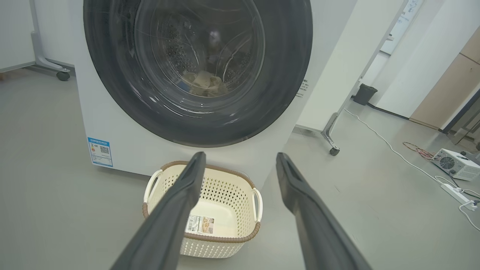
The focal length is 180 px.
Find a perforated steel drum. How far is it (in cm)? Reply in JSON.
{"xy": [176, 56], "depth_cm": 45.6}
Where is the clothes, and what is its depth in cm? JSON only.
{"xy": [204, 83], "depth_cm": 49.2}
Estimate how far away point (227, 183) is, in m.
0.579
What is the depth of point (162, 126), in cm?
45.3
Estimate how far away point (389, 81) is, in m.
3.050
